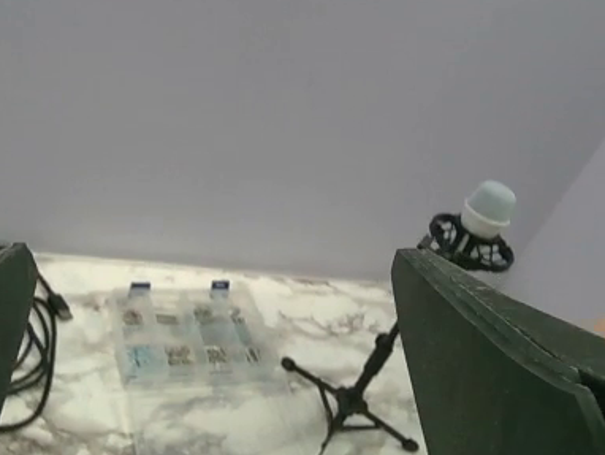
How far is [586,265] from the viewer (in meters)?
1.08

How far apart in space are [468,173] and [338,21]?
369 mm

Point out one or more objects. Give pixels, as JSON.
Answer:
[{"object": "coiled black cable", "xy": [34, 338]}, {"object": "clear parts box", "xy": [190, 346]}]

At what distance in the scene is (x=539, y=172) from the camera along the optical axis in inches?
41.88

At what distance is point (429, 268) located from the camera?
0.424ft

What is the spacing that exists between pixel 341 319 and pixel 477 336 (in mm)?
882

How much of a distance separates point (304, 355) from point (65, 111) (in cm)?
45.7

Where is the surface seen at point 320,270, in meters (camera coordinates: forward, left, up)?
(1.046, -0.028, -0.070)

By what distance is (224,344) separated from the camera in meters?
0.82

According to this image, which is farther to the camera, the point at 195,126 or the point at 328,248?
the point at 328,248

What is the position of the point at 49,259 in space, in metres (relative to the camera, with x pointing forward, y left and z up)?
(0.835, 0.350, -0.044)

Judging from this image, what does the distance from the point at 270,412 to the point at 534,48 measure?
61.9 cm

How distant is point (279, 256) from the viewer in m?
0.99

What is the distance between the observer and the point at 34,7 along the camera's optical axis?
638mm

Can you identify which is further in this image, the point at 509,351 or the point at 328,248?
the point at 328,248

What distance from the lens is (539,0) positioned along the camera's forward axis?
847 millimetres

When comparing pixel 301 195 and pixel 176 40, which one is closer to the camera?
pixel 176 40

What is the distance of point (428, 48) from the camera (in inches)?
33.00
